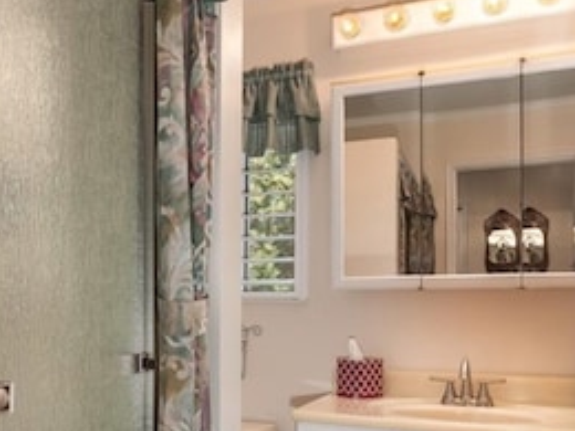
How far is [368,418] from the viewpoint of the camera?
2.26 metres

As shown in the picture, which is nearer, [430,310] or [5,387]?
[5,387]

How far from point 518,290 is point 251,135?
1128 millimetres

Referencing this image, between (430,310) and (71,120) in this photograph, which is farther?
(430,310)

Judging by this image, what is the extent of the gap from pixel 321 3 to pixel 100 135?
182 centimetres

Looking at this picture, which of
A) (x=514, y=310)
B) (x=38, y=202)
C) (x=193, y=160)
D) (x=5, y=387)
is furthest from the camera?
(x=514, y=310)

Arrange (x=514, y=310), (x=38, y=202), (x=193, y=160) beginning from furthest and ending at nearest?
(x=514, y=310), (x=193, y=160), (x=38, y=202)

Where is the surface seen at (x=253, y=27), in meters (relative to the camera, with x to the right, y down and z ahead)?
(-0.16, -0.75, 3.07)

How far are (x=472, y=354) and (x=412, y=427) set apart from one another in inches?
22.4

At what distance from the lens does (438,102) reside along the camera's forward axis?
9.11 feet

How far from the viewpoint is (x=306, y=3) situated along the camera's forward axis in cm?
301

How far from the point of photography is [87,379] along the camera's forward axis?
1.27 m

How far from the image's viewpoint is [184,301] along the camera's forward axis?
1398 millimetres

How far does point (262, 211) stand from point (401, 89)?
675 mm

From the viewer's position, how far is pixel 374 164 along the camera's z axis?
2796 mm

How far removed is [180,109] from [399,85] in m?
1.49

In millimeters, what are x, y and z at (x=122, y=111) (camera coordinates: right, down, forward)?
(-333, -208, 1443)

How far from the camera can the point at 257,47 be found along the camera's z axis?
10.0 ft

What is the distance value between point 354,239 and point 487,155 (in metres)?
0.53

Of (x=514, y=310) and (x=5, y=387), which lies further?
(x=514, y=310)

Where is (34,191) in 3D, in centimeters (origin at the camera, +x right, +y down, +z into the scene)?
(-42, -4, 116)

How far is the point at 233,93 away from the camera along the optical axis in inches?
69.7

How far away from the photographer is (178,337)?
1.39m
